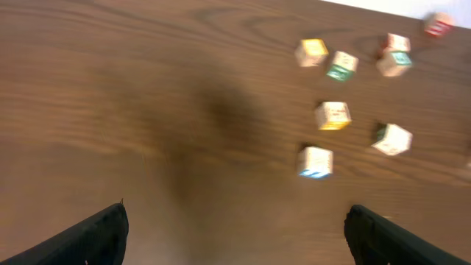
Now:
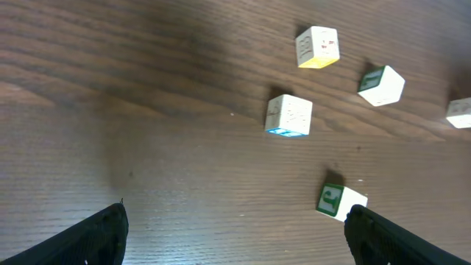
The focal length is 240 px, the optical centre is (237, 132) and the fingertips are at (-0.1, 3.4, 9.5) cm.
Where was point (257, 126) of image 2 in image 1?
[291, 171]
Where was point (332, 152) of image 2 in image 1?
[356, 192]
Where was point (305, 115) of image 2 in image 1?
[325, 161]
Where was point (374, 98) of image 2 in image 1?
[385, 149]
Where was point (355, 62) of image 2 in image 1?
[367, 123]
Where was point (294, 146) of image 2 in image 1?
[322, 187]
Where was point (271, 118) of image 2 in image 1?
[301, 164]
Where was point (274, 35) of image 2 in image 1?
[299, 110]
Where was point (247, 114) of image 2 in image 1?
[283, 163]
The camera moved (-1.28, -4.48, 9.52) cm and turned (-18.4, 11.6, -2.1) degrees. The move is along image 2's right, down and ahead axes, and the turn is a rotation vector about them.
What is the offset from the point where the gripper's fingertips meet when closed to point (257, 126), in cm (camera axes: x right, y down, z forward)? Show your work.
In image 1: (291, 171)
Lens distortion: small
Without the rotation = (291, 171) rotated by (18.4, -11.6, 2.1) degrees = (241, 94)
Parallax in y = 94 - 126 = -32 px
Pixels from centre = 94 - 132 = -38 px
Depth = (focal length * move down - pixels from centre * move ahead) / parallax = (240 * (-4.48) - (-38) * 9.52) / (-32) = (-1075.2 - (-361.76)) / (-32) = -713.44 / (-32) = 22.3 cm
Right of the camera = (x - centre x) * depth / focal length = (257 - 237) * 22.3 / 240 = 1.9 cm
Down from the camera = (y - centre y) * depth / focal length = (126 - 132) * 22.3 / 240 = -0.6 cm
From the fingertips = (right, down, depth) - fingertips = (1.9, -0.6, 22.3) - (-0.1, 3.4, 9.5) = (2.0, -4.0, 12.8) cm
Would closing now pinch that exact spot? no
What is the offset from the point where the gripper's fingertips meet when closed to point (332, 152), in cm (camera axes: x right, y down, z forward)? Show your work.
In image 1: (356, 192)
Lens distortion: small
Without the rotation = (356, 192) rotated by (18.4, -11.6, 2.1) degrees = (297, 115)
Parallax in y = 115 - 152 = -37 px
Pixels from centre = 115 - 132 = -17 px
Depth = (focal length * move down - pixels from centre * move ahead) / parallax = (240 * (-4.48) - (-17) * 9.52) / (-37) = (-1075.2 - (-161.84)) / (-37) = -913.36 / (-37) = 24.7 cm
Right of the camera = (x - centre x) * depth / focal length = (332 - 237) * 24.7 / 240 = 9.8 cm
Down from the camera = (y - centre y) * depth / focal length = (152 - 132) * 24.7 / 240 = 2.1 cm
From the fingertips = (right, down, depth) - fingertips = (9.8, 2.1, 24.7) - (-0.1, 3.4, 9.5) = (9.9, -1.3, 15.2) cm
Would closing now pinch that exact spot? no
